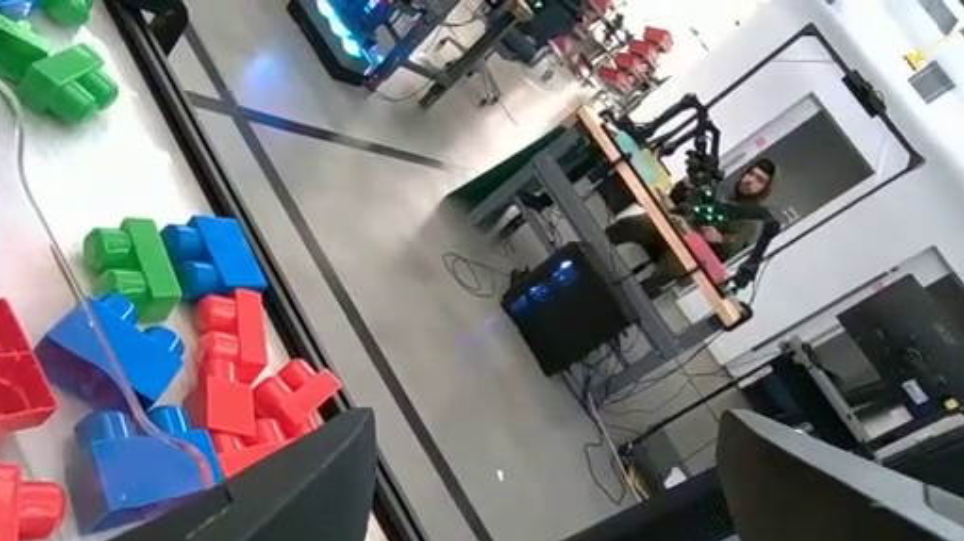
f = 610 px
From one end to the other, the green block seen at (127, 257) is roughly 6.6 cm.
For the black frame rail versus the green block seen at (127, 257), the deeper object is the black frame rail.
